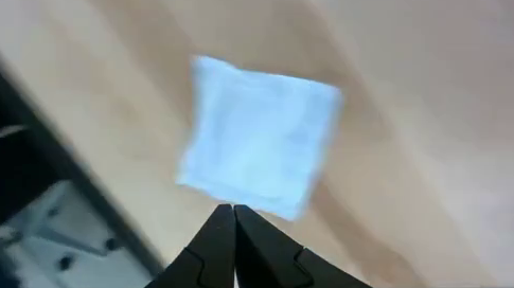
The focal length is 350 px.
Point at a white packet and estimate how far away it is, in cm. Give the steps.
Pixel: (257, 149)
Endpoints: (194, 126), (324, 155)
Apparent span = sqrt((324 - 194)**2 + (155 - 126)**2) = 133 px
True span ~ 5.7 cm
Depth = focal length * true span / apparent span = 350 * 5.7 / 133 = 15.0 cm
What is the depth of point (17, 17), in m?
0.17
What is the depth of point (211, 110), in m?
0.15
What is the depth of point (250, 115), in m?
0.14
